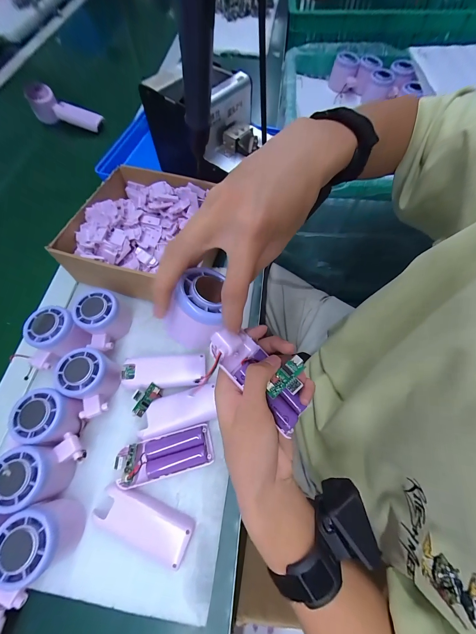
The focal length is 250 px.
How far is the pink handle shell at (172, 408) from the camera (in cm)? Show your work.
Edges: (137, 434), (216, 410)
Real size ≈ 10.1 cm
Size in pixels = sqrt((216 - 137)^2 + (434 - 410)^2) = 83 px
Depth = focal length * real size / size in pixels = 250 * 10.1 / 83 = 30.4 cm
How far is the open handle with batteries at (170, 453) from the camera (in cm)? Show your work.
Edges: (114, 470), (212, 442)
Real size ≈ 11.7 cm
Size in pixels = sqrt((212 - 114)^2 + (470 - 442)^2) = 102 px
Depth = focal length * real size / size in pixels = 250 * 11.7 / 102 = 28.7 cm
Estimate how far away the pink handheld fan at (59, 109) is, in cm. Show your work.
Edges: (24, 91), (98, 132)
Real size ≈ 18.5 cm
Size in pixels = sqrt((98 - 24)^2 + (132 - 91)^2) = 85 px
Depth = focal length * real size / size in pixels = 250 * 18.5 / 85 = 54.4 cm
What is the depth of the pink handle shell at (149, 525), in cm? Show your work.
Edges: (94, 510), (183, 556)
Real size ≈ 10.6 cm
Size in pixels = sqrt((183 - 94)^2 + (556 - 510)^2) = 100 px
Depth = focal length * real size / size in pixels = 250 * 10.6 / 100 = 26.5 cm
